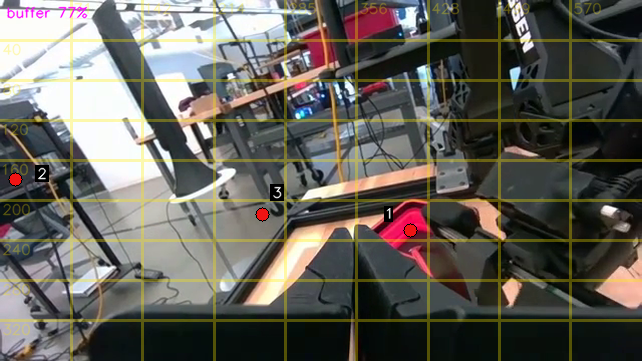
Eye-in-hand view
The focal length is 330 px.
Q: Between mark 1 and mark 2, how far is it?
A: The distance is about 8.2 ft.
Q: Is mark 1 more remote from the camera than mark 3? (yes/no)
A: no
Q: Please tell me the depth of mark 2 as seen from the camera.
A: It's roughly 6.5 ft from the lens.
